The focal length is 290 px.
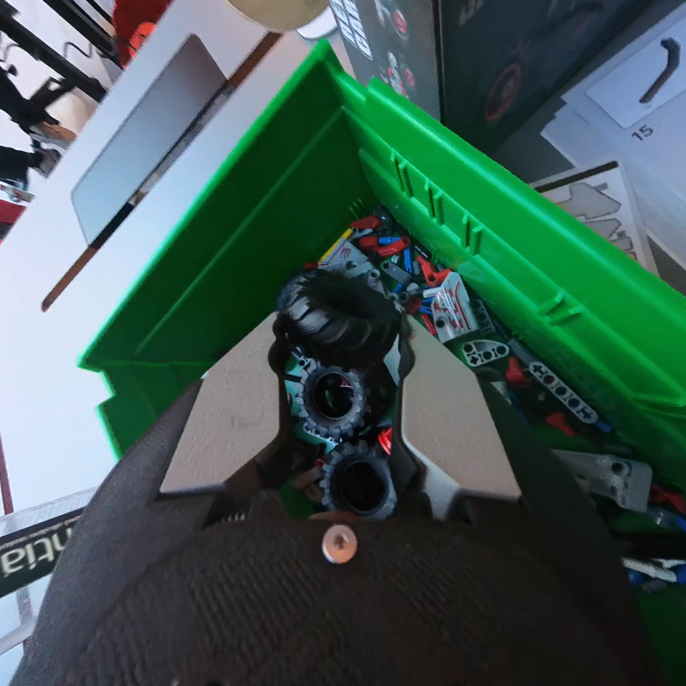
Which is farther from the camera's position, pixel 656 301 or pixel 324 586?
pixel 656 301

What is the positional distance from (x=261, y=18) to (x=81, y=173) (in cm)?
35.5

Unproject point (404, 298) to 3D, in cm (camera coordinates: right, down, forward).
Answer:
(4.1, -2.9, 19.2)

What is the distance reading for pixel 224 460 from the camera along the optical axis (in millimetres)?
67

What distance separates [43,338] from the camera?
14.84 inches

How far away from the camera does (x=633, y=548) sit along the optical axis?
141mm

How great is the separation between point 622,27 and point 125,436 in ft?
1.178

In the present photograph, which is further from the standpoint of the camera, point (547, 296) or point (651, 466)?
point (651, 466)

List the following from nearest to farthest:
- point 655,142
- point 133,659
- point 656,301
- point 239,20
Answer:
1. point 133,659
2. point 656,301
3. point 655,142
4. point 239,20

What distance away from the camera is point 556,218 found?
8.3 cm

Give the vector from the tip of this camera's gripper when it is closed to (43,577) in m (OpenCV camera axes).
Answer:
(-0.168, 0.146, 0.009)

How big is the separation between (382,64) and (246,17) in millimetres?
100

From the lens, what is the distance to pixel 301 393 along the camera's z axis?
0.187 m

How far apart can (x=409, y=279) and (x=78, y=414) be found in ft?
1.306

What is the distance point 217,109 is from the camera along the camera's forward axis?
29.4 cm

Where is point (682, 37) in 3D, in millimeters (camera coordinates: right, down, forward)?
(182, -163, 154)

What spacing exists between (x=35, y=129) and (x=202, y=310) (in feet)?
7.938

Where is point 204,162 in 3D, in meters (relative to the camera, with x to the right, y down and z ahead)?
(-0.139, -0.182, 0.290)

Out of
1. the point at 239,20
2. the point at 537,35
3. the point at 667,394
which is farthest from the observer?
the point at 239,20

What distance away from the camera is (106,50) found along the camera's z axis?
4.021 feet

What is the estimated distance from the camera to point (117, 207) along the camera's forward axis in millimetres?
340

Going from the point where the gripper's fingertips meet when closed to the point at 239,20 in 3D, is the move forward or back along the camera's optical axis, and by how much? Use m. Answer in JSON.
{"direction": "forward", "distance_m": 0.135}

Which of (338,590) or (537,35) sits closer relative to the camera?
(338,590)

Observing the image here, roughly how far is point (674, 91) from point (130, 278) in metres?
0.450

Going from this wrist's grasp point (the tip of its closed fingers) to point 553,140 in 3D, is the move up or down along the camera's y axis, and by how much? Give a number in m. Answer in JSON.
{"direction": "up", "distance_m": 0.108}

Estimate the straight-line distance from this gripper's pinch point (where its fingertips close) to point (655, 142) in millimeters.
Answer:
194

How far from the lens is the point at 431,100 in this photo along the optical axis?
5.33 inches
